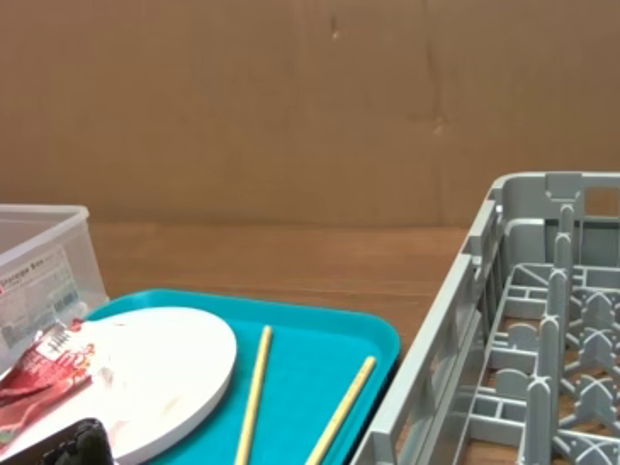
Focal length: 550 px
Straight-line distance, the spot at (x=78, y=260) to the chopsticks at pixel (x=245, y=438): 261 mm.
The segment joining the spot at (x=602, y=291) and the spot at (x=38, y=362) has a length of 449 mm.
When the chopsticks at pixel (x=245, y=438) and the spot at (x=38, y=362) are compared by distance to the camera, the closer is the chopsticks at pixel (x=245, y=438).
